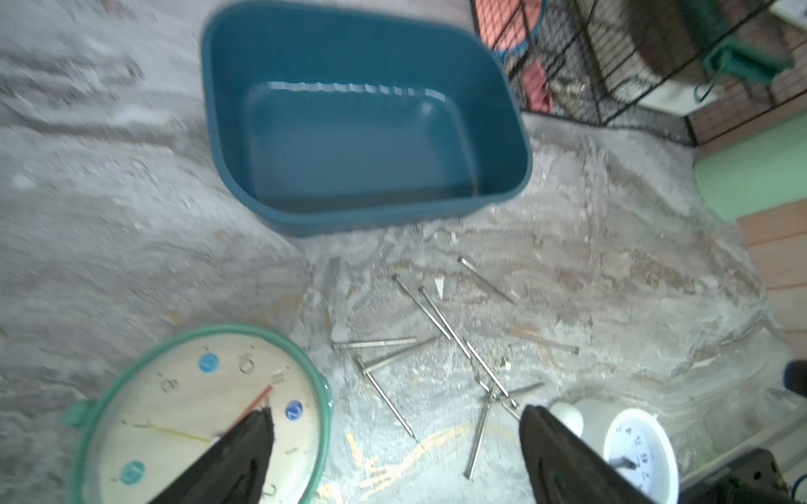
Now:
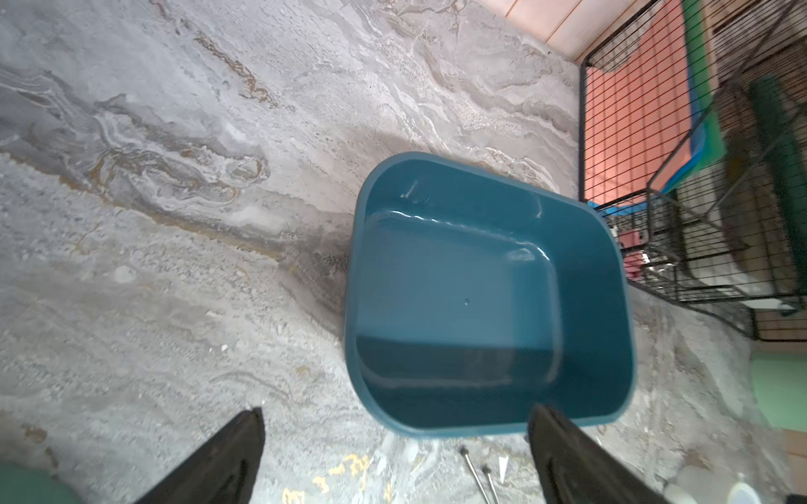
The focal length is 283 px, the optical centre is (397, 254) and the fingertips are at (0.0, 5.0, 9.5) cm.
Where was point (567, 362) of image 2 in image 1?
[486, 188]
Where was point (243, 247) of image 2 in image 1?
[133, 142]
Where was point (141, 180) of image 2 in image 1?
[16, 101]
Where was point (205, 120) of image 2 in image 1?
[64, 39]
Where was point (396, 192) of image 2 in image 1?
[253, 58]
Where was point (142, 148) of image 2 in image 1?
[9, 73]
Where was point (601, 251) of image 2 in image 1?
[484, 69]
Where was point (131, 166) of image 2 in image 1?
[3, 91]
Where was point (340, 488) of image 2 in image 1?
[279, 321]
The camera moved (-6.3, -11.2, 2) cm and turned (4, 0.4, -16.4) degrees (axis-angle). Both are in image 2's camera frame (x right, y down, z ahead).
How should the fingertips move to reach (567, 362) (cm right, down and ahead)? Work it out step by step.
Same point in image 1: (486, 188)
Lens distortion: small, but non-square pixels can throw off triangulation
Depth by eye ≈ 27.0 cm
Right of the camera ≈ 16.2 cm
Down from the camera ≈ 9.6 cm
Offset = (right, down, depth) − fingertips = (16.2, 9.6, 27.0) − (0.0, 5.0, 9.5) = (16.2, 4.6, 17.5) cm
Would the fingertips close on that exact spot? no
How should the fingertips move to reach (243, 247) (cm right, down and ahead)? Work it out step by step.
Same point in image 1: (133, 142)
Lens distortion: small
With the camera's turn undone = (133, 142) rotated by (-4, -0.4, 16.4) degrees = (177, 96)
Shift in y = 96 − 247 = -151 px
Pixels from centre = 96 − 254 = -158 px
Depth = (focal length × move down − pixels from centre × move ahead) ÷ shift = (283 × (-11.2) − (-158) × 2) ÷ (-151) = (-3169.6 − (-316)) ÷ (-151) = -2853.6 ÷ (-151) = 18.9 cm
Right of the camera = (x − centre x) × depth ÷ focal length = (243 − 397) × 18.9 ÷ 283 = -10.3 cm
Down from the camera = (y − centre y) × depth ÷ focal length = (247 − 254) × 18.9 ÷ 283 = -0.5 cm
Offset = (right, down, depth) − fingertips = (-10.3, -0.5, 18.9) − (0.0, 5.0, 9.5) = (-10.3, -5.5, 9.4) cm
Would the fingertips close on that exact spot? no
